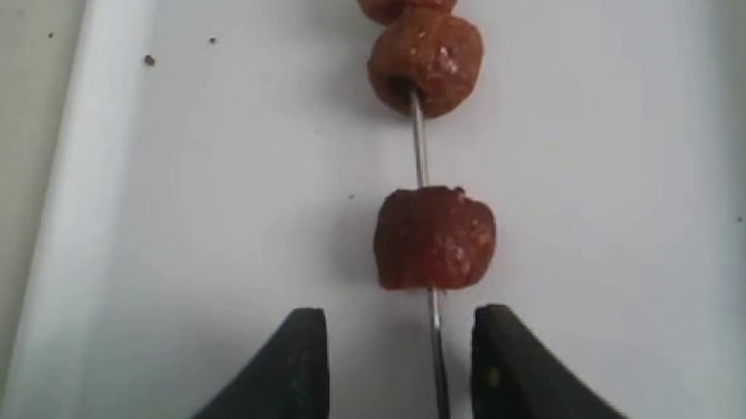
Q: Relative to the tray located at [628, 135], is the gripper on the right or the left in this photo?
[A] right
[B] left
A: [B] left
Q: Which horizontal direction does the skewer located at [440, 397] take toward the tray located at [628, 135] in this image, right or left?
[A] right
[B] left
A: [A] right
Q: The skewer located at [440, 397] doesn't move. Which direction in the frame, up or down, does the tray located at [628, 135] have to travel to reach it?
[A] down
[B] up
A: [A] down
